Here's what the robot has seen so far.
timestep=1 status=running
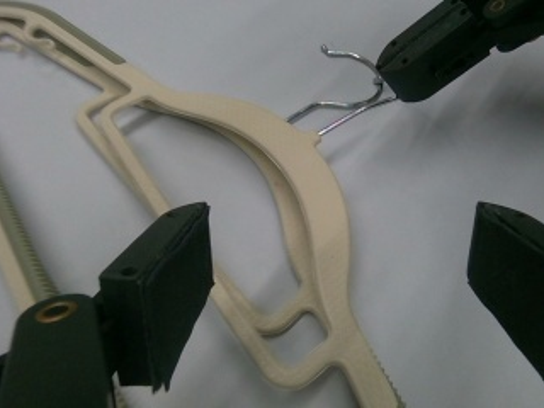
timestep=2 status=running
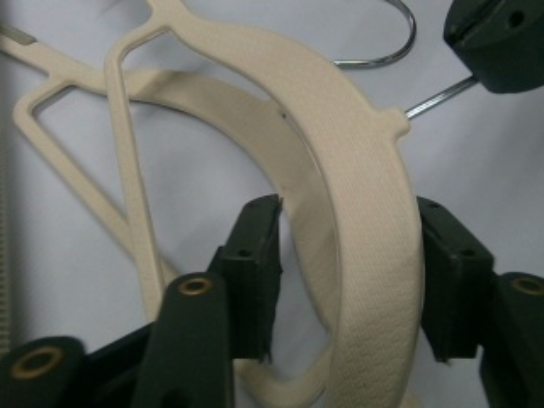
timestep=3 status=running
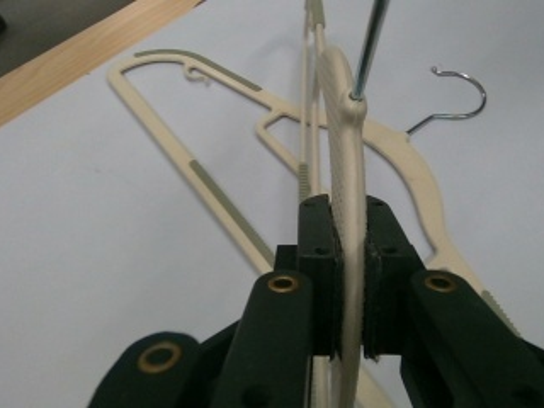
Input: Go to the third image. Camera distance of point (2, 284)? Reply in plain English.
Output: Looks like 225 mm.
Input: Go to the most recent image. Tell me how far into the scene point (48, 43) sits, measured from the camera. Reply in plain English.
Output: Its depth is about 1401 mm.
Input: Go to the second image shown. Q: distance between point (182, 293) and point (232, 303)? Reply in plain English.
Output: Approximately 11 mm.
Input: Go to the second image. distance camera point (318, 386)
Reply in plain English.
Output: About 101 mm.
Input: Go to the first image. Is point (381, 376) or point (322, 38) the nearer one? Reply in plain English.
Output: I'd say point (381, 376).
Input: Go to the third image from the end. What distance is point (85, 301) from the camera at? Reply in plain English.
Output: Point (85, 301) sits about 69 mm away.
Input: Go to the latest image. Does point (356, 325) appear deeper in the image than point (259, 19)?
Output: nope
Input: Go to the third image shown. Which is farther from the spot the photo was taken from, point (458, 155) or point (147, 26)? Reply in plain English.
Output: Point (147, 26), I'd say.
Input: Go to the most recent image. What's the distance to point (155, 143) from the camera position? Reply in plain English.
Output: The depth is 267 mm.
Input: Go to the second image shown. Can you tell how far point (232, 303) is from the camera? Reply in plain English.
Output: The depth is 73 mm.
